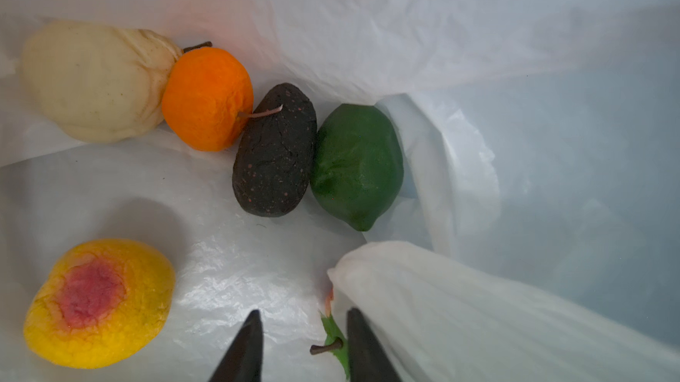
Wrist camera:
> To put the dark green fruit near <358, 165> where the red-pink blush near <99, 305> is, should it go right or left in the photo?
left
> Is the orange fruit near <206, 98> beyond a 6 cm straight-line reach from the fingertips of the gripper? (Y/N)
Y
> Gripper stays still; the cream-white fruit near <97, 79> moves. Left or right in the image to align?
right
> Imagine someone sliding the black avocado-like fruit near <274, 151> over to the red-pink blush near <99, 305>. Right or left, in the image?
left
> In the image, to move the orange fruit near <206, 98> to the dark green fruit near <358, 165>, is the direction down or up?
down
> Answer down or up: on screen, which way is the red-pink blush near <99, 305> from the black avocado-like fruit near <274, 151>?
down
